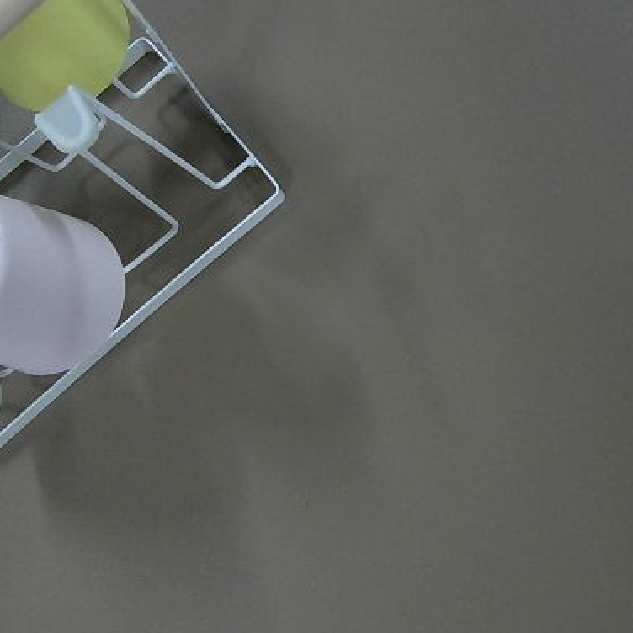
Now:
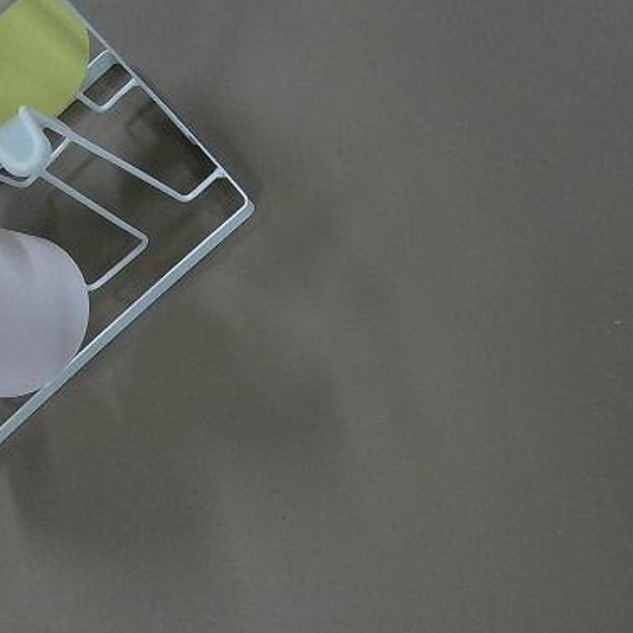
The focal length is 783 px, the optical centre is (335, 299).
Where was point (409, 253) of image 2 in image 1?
[438, 244]
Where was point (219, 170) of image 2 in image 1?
[251, 159]
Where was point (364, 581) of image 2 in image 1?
[387, 568]
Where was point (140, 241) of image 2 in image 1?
[171, 226]
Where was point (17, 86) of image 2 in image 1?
[59, 68]
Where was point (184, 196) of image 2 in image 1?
[216, 182]
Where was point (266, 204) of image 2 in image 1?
[296, 193]
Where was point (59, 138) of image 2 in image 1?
[99, 121]
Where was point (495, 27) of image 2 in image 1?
[527, 24]
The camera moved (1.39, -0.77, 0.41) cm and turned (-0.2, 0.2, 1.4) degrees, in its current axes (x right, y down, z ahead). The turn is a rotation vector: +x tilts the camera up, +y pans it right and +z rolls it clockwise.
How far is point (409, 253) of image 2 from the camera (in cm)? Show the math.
Same point in image 1: (438, 244)
Lens distortion: small
With the camera's turn undone = (438, 244) rotated by (0.2, -0.2, -1.4) degrees = (434, 239)
Disparity in x = 434 - 409 = 25 px
Pixels from centre = 434 - 335 = 99 px
Depth = (focal length * move right - pixels from centre * move ahead) / disparity = (783 * 1.39 - 99 * 0.41) / 25 = (1088.37 - 40.59) / 25 = 1047.78 / 25 = 41.9 cm
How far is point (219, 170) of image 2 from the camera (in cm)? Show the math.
Same point in image 1: (251, 159)
Lens distortion: small
With the camera's turn undone = (251, 159) rotated by (0.2, -0.2, -1.4) degrees = (245, 158)
Disparity in x = 245 - 219 = 26 px
Pixels from centre = 245 - 335 = -90 px
Depth = (focal length * move right - pixels from centre * move ahead) / disparity = (783 * 1.39 - (-90) * 0.41) / 26 = (1088.37 - (-36.9)) / 26 = 1125.27 / 26 = 43.3 cm
